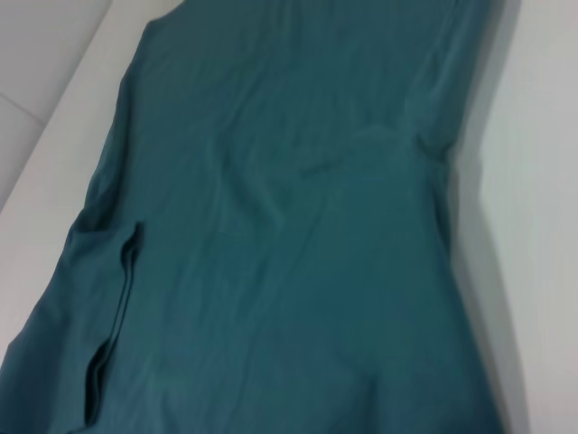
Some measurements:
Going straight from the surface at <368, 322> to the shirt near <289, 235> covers 9.0 centimeters.
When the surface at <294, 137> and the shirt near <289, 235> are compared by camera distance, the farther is the surface at <294, 137>.
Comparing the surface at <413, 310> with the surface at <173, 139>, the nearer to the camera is the surface at <413, 310>.
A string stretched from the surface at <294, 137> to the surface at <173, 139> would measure 19.4 centimeters.
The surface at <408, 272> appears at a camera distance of 27.0 centimeters.
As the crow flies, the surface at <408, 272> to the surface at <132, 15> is 84.1 centimeters.
